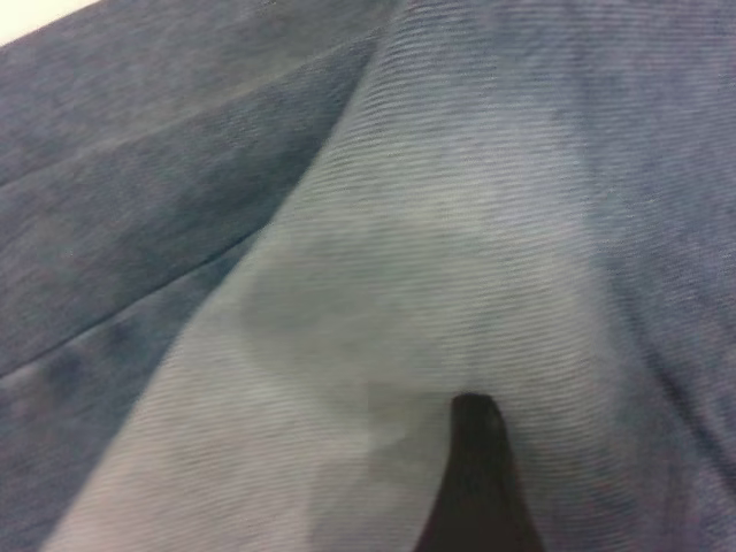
Question: Are the camera and the spot at pixel <662, 74> less than 11 inches apart? True or false?
Answer: True.

Question: Camera-to-leg at <436, 230> range (inches)? Number only.
Answer: 4.7

Question: distance camera the spot at pixel <342, 416>
(in inches) Number only.
Answer: 5.0

Question: Looking at this photo, what's the depth of the spot at pixel <516, 228> (inches)? Number only.
Answer: 4.7

Question: Find the depth of the spot at pixel <403, 353>. (in inches) Number only.
Answer: 4.9

